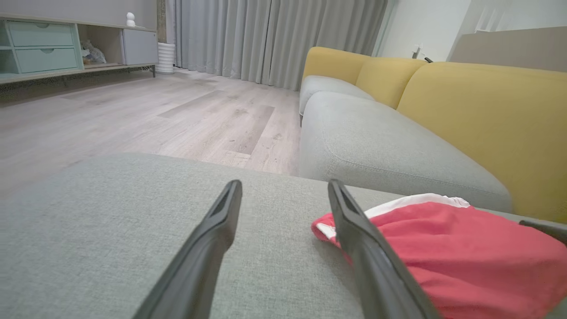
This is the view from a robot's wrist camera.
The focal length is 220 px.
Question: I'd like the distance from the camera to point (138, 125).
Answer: approximately 128 cm

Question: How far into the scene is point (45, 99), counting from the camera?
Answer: approximately 138 cm

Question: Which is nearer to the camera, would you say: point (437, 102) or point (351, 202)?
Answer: point (351, 202)

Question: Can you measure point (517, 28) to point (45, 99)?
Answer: approximately 307 cm

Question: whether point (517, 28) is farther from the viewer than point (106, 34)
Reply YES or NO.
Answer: NO

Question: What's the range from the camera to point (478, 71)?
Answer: approximately 87 cm

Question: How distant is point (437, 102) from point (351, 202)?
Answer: approximately 125 cm

